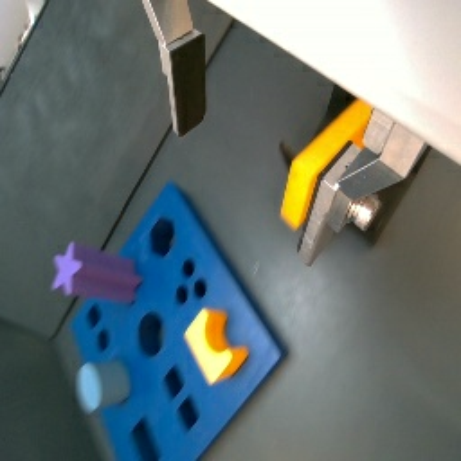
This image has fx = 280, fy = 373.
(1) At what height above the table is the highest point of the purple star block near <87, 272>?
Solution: 149 millimeters
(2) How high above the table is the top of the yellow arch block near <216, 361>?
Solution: 100 millimeters
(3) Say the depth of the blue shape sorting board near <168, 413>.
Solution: 337 millimeters
